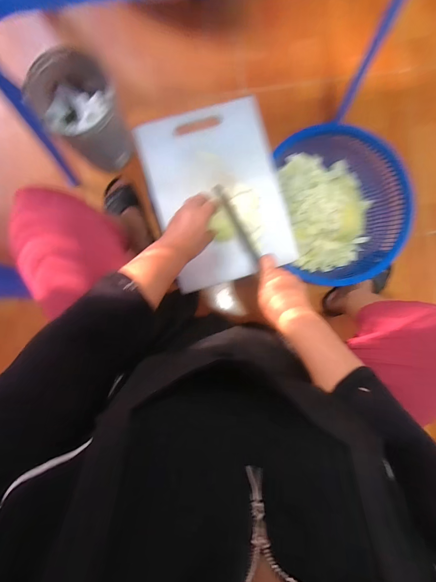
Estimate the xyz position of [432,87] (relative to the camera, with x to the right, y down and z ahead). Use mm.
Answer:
(638, -607, 825)

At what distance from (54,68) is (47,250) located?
0.534 meters

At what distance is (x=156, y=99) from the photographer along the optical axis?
791 mm

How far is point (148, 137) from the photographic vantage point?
1.750 feet

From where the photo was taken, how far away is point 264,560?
143mm

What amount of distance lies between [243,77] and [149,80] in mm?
277

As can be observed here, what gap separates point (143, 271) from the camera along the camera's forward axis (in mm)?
387

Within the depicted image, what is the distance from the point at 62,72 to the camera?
635 mm

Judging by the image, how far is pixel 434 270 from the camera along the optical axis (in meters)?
0.864

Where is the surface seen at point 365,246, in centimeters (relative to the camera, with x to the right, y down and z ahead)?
(43.3, -13.1, 81.6)

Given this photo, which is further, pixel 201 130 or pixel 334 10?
pixel 334 10

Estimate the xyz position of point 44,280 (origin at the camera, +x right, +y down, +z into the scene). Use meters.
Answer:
(-0.236, -0.015, 0.377)

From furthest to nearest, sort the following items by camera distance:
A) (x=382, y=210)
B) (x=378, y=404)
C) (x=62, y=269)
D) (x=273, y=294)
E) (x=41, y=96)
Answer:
(x=382, y=210) > (x=41, y=96) > (x=273, y=294) > (x=62, y=269) > (x=378, y=404)

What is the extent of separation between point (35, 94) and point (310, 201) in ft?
2.210

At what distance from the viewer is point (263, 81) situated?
82.5 centimetres

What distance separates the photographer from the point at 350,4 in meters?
0.808

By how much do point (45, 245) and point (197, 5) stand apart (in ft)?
3.045

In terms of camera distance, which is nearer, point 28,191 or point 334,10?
point 28,191

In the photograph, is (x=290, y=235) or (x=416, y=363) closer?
(x=416, y=363)

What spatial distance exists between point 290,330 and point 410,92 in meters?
0.925

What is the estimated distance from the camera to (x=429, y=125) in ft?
2.783

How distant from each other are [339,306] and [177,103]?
74.8 cm

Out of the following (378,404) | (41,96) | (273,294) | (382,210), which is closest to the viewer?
(378,404)
